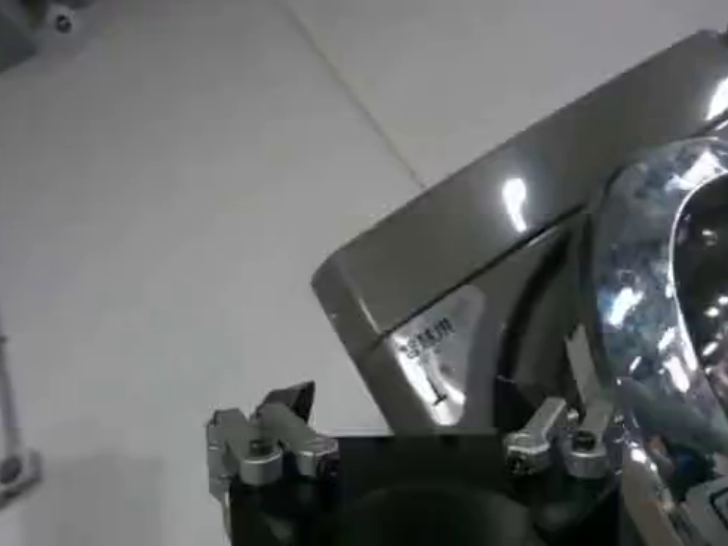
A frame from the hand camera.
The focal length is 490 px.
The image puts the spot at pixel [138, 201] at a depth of 146 centimetres.
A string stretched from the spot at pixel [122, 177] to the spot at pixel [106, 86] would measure 43 centimetres.
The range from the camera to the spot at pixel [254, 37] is 170 centimetres.
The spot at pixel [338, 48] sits 162 centimetres from the camera.
